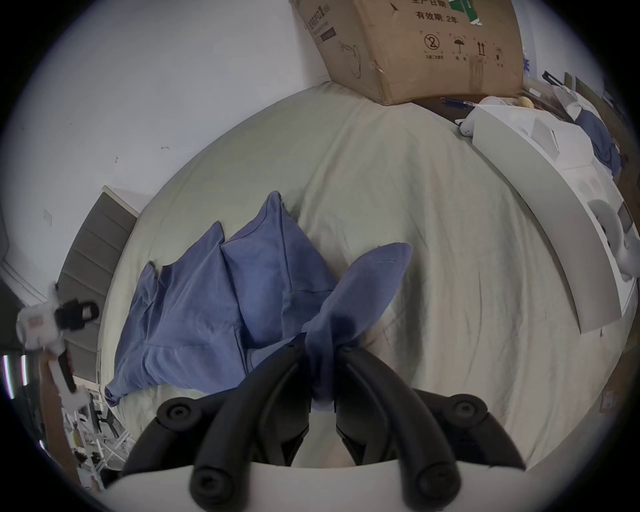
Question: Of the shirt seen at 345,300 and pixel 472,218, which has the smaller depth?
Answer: The shirt seen at 345,300

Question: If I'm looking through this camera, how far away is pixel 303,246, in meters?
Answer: About 0.177 meters

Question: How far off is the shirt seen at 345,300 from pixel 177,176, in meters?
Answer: About 1.074 meters

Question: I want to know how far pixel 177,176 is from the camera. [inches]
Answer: About 29.2 inches

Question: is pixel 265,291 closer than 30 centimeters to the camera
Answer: Yes

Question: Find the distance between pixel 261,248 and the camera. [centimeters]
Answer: About 19.8 centimeters

